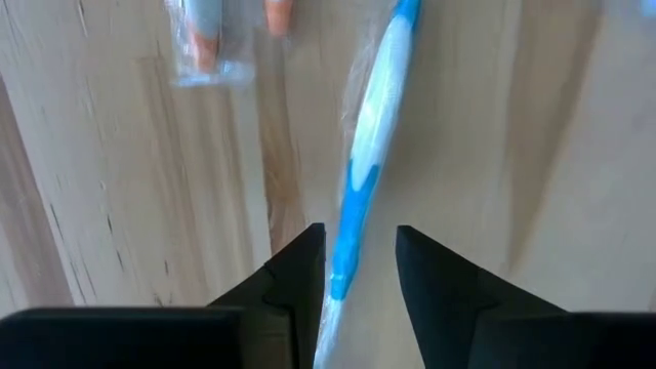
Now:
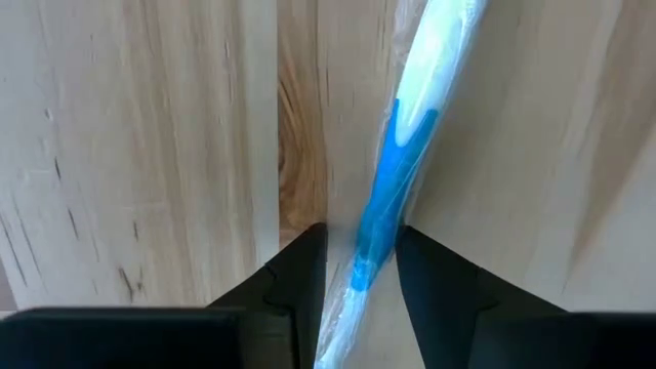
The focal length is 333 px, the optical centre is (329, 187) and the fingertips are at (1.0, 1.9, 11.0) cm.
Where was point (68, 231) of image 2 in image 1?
[117, 266]
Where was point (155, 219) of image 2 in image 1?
[179, 254]
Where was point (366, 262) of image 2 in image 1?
[340, 277]
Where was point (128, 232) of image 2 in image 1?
[160, 265]
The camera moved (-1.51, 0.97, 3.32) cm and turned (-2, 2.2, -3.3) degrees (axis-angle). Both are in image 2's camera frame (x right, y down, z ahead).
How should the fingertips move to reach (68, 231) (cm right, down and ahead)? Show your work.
Match in image 1: (117, 266)
Lens distortion: small
With the camera's turn undone = (117, 266) rotated by (2, -2.2, 3.3) degrees = (96, 243)
Parallax in x = 96 - 68 = 28 px
Pixels from centre = 96 - 329 = -233 px
Depth = (focal length * move right - pixels from centre * move ahead) / parallax = (333 * (-1.51) - (-233) * 3.32) / 28 = (-502.83 - (-773.56)) / 28 = 270.73 / 28 = 9.7 cm
Right of the camera = (x - centre x) * depth / focal length = (68 - 329) * 9.7 / 333 = -7.6 cm
Down from the camera = (y - centre y) * depth / focal length = (231 - 187) * 9.7 / 333 = 1.3 cm
From the fingertips = (right, down, depth) - fingertips = (-7.6, 1.3, 9.7) - (1.0, 1.9, 11.0) = (-8.6, -0.6, -1.3) cm
Would the fingertips close on that exact spot? no
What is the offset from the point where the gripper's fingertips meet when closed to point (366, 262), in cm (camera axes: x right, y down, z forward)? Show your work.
Match in image 1: (340, 277)
Lens distortion: small
With the camera's turn undone = (340, 277) rotated by (2, -2.2, 3.3) degrees = (322, 265)
Parallax in x = 322 - 366 = -44 px
Pixels from centre = 322 - 329 = -7 px
Depth = (focal length * move right - pixels from centre * move ahead) / parallax = (333 * (-1.51) - (-7) * 3.32) / (-44) = (-502.83 - (-23.24)) / (-44) = -479.59 / (-44) = 10.9 cm
Right of the camera = (x - centre x) * depth / focal length = (366 - 329) * 10.9 / 333 = 1.2 cm
Down from the camera = (y - centre y) * depth / focal length = (262 - 187) * 10.9 / 333 = 2.5 cm
From the fingertips = (right, down, depth) - fingertips = (1.2, 2.5, 10.9) - (1.0, 1.9, 11.0) = (0.2, 0.6, -0.1) cm
Would the fingertips close on that exact spot? yes
